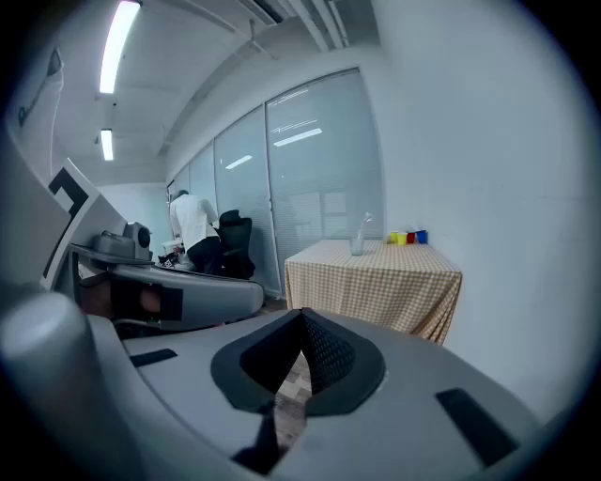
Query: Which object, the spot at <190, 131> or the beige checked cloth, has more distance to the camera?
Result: The spot at <190, 131>.
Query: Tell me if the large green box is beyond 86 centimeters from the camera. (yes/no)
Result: I can't tell, because I don't see any large green box.
